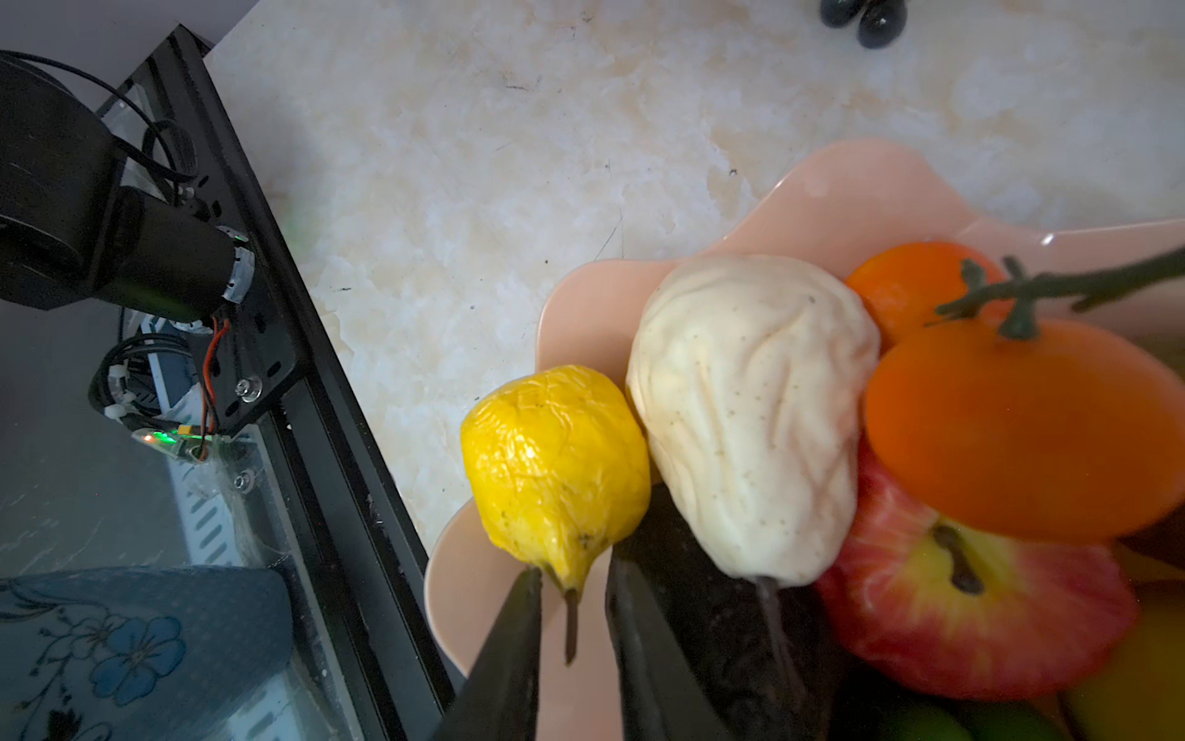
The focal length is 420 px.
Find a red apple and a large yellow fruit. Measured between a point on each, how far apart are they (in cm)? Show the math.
Red apple: pixel (981, 615), depth ≈ 9.0 cm
Large yellow fruit: pixel (553, 443), depth ≈ 9.9 cm
Offset across the image ≈ 9.9 cm
Depth offset = 9.9 - 9.0 = 0.9 cm
Straight-line distance = √(offset across the image² + depth offset²) = √(9.9² + 0.9²) = 9.9 cm
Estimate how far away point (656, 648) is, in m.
0.068
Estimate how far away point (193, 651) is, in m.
0.161
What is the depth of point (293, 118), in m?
0.321
